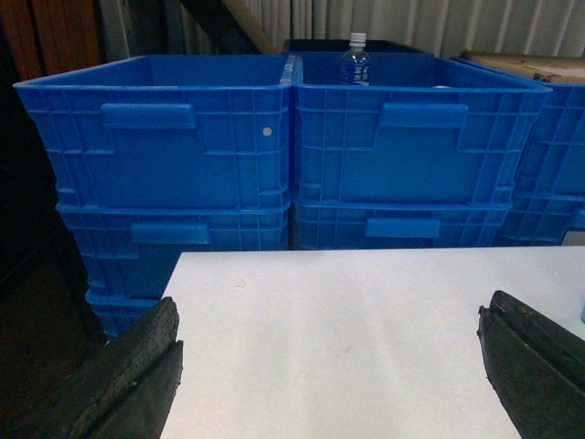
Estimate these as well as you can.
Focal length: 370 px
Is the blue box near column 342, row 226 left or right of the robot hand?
right

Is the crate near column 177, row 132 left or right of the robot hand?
left

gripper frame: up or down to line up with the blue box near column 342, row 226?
down

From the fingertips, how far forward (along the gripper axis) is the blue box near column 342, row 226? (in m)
0.384 meters

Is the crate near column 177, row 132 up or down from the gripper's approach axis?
down

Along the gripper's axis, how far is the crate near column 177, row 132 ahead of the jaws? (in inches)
14.0 inches

